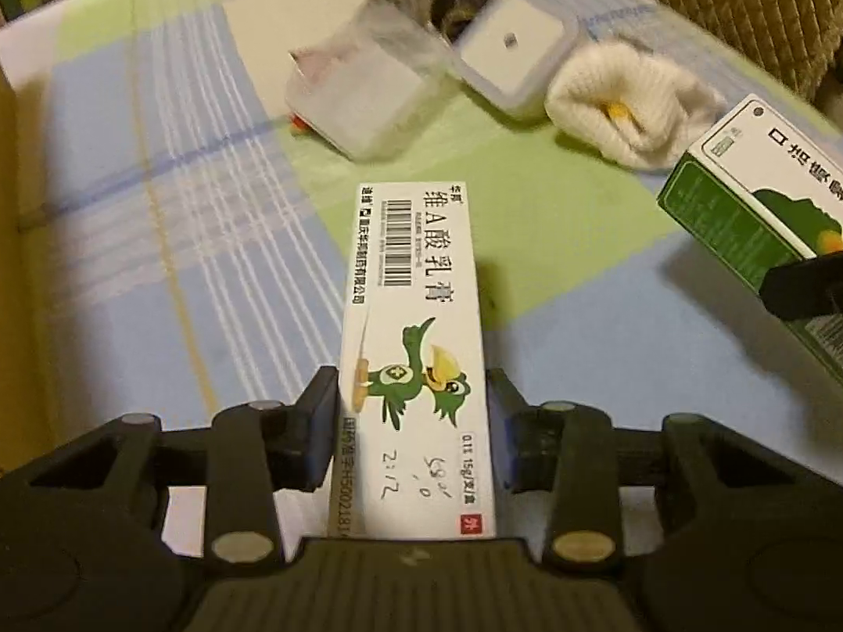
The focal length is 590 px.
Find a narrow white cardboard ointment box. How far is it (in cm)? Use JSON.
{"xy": [414, 429], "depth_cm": 13.7}
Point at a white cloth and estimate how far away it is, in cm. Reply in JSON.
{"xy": [631, 104], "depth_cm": 27.0}
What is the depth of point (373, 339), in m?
0.155
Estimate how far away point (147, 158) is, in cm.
31.2
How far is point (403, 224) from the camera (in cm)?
18.5
